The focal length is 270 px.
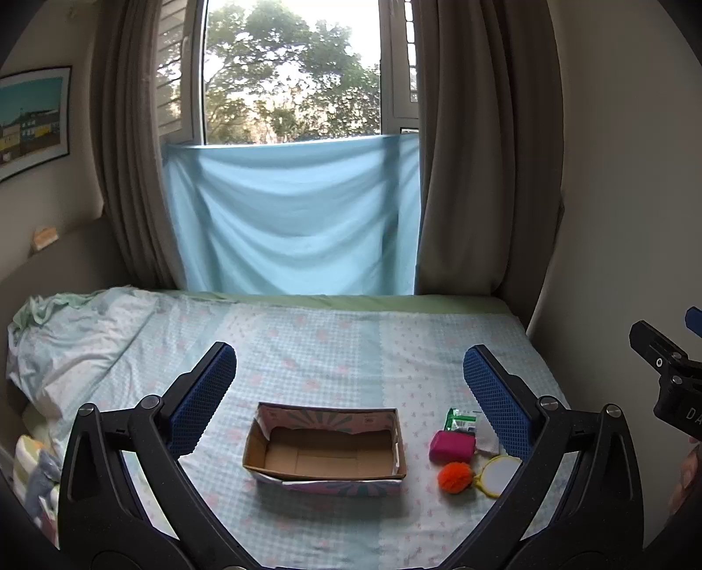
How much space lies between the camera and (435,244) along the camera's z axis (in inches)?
38.42

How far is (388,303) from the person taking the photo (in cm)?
103.6

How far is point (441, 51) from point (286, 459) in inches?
50.43

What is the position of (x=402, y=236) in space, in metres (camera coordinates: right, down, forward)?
(0.229, -0.151, 1.193)

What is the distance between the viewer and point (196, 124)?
3.410ft

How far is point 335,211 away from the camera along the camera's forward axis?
1.157 meters

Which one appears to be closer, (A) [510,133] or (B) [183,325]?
(A) [510,133]

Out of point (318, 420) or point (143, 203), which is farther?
point (143, 203)

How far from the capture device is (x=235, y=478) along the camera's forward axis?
1.406 ft

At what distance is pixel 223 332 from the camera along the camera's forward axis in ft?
2.902

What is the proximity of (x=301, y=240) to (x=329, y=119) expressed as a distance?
0.559 m

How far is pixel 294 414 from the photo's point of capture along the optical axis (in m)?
0.540

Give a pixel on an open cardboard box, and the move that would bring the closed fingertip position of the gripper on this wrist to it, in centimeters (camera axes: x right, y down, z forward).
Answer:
(325,456), offset (-5.9, 38.6, 37.3)

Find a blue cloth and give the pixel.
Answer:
[290,219]

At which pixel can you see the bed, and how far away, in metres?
(334,342), 0.849 metres

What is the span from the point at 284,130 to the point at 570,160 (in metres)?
1.182

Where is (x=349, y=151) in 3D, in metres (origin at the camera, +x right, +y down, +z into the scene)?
(-0.008, -0.498, 1.049)

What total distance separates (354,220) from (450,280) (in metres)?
0.483

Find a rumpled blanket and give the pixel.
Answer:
[75,333]

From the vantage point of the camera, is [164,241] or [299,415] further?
[164,241]

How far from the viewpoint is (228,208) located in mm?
1166
